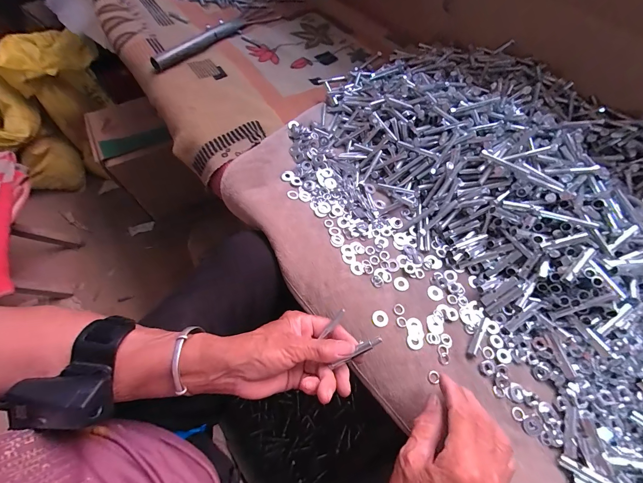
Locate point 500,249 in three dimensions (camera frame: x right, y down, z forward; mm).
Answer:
(211, 10, 352)

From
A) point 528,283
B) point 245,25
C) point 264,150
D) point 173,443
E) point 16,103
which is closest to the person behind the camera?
point 173,443

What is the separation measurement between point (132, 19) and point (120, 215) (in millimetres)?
536

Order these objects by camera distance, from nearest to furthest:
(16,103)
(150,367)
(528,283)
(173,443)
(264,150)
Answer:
(150,367), (173,443), (528,283), (264,150), (16,103)

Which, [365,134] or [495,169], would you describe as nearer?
[495,169]

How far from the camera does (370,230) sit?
1.259ft

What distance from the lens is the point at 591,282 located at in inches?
11.89

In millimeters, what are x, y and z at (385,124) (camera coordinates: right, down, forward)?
(91, -166, 426)

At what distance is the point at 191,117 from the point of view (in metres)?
0.48

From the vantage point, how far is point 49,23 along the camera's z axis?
924mm

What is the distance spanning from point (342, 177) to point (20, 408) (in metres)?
0.38

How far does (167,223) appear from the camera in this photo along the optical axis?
93.6 centimetres

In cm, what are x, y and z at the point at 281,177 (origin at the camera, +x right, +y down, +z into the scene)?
(-5.7, -9.0, 42.2)

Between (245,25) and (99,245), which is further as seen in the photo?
(99,245)

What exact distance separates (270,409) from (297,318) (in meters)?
0.49

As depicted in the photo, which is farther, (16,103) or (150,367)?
(16,103)

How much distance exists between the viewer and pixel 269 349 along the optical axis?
0.27m

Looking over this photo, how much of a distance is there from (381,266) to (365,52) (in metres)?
0.46

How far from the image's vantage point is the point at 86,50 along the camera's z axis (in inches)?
30.13

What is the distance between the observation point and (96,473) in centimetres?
23.5

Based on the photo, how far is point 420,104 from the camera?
404mm

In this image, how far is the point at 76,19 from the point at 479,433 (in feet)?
3.19

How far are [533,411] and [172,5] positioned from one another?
2.873 ft
